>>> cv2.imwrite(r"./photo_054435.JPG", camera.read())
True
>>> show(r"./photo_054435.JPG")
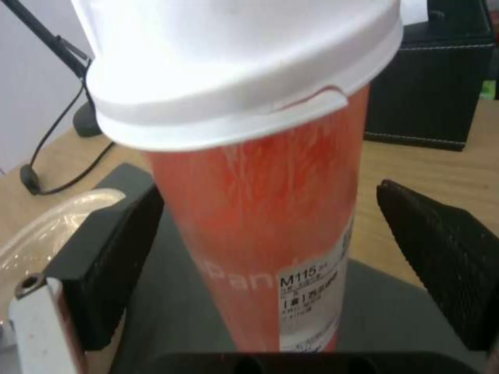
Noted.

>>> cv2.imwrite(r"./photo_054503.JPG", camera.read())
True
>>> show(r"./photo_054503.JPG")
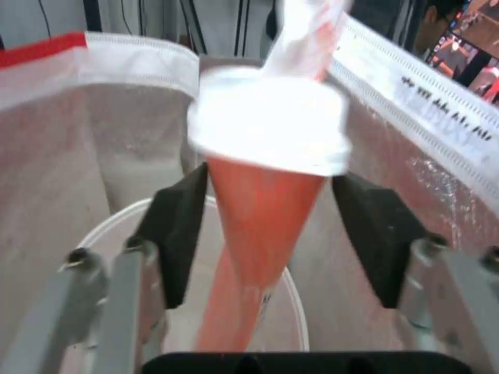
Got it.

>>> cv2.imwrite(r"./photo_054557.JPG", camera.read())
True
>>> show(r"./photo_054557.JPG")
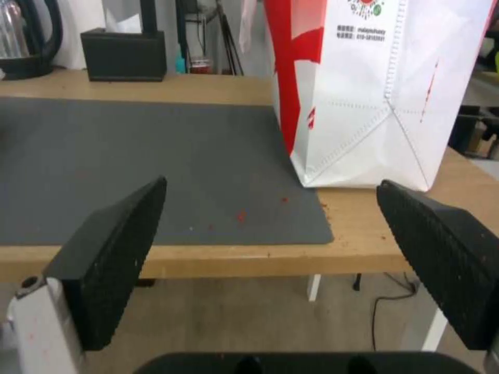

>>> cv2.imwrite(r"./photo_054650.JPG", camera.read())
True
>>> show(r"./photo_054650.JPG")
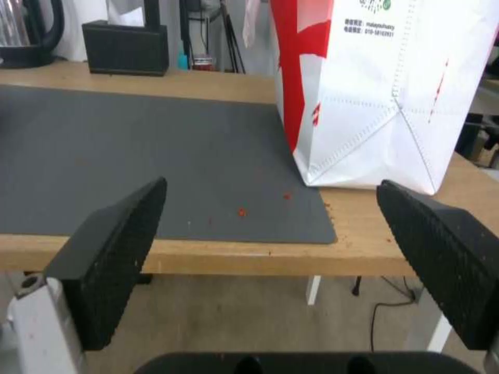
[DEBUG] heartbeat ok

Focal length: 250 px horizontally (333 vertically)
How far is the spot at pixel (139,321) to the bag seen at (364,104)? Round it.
107 cm
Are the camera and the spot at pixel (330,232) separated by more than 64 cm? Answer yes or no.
no
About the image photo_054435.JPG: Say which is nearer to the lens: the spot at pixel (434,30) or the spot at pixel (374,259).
the spot at pixel (374,259)
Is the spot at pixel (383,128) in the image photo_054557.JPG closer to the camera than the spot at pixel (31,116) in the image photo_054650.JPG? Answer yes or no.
yes
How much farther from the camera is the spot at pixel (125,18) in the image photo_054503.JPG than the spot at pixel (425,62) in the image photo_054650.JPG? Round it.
104 cm
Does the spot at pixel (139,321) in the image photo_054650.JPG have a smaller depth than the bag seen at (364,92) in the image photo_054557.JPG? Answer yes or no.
no
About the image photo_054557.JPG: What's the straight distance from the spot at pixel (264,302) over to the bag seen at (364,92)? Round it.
106 cm
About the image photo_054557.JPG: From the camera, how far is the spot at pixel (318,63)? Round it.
30 cm
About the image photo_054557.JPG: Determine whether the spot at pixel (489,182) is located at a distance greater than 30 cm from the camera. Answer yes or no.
yes
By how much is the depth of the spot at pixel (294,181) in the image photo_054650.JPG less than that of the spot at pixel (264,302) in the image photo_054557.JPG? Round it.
87 cm
